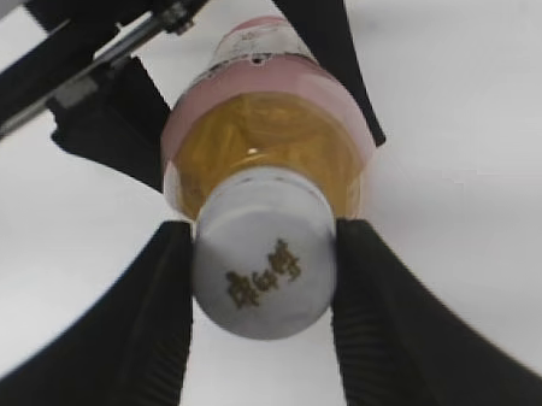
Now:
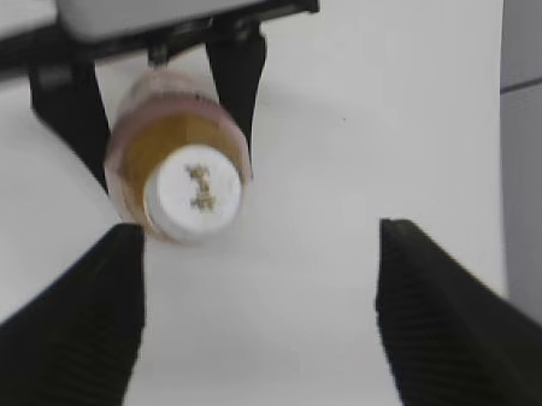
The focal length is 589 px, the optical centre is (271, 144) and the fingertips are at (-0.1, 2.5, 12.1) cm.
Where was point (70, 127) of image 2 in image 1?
[116, 150]
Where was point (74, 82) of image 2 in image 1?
[102, 91]
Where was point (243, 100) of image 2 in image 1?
[330, 34]
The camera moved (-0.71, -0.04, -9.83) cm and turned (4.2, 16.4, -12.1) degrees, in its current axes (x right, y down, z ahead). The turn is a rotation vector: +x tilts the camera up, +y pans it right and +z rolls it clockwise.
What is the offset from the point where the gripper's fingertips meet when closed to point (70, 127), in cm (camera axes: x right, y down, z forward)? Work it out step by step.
Match in image 1: (116, 150)
Lens distortion: small
Corrected for the turn = (116, 150) rotated by (-4.2, -16.4, 12.1) degrees = (-86, 140)
Disparity in x = -86 − 70 = -156 px
Pixels from centre = -86 − 271 = -357 px
Depth = (focal length × move right − pixels from centre × move ahead) / disparity = (589 × (-0.71) − (-357) × (-9.83)) / (-156) = (-418.19 − 3509.31) / (-156) = -3927.5 / (-156) = 25.2 cm
Right of the camera = (x − centre x) × depth / focal length = (70 − 271) × 25.2 / 589 = -8.6 cm
Down from the camera = (y − centre y) × depth / focal length = (127 − 144) × 25.2 / 589 = -0.7 cm
Offset = (right, down, depth) − fingertips = (-8.6, -0.7, 25.2) − (-0.1, 2.5, 12.1) = (-8.5, -3.2, 13.1) cm
Between the fingers? no
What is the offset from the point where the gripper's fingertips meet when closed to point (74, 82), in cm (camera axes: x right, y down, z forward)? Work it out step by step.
Match in image 1: (102, 91)
Lens distortion: small
Corrected for the turn = (102, 91) rotated by (-4.2, -16.4, 12.1) degrees = (-87, 72)
Disparity in x = -87 − 74 = -161 px
Pixels from centre = -87 − 271 = -358 px
Depth = (focal length × move right − pixels from centre × move ahead) / disparity = (589 × (-0.71) − (-358) × (-9.83)) / (-161) = (-418.19 − 3519.14) / (-161) = -3937.33 / (-161) = 24.5 cm
Right of the camera = (x − centre x) × depth / focal length = (74 − 271) × 24.5 / 589 = -8.2 cm
Down from the camera = (y − centre y) × depth / focal length = (82 − 144) × 24.5 / 589 = -2.6 cm
Offset = (right, down, depth) − fingertips = (-8.2, -2.6, 24.5) − (-0.1, 2.5, 12.1) = (-8.1, -5.1, 12.4) cm
Between the fingers? no
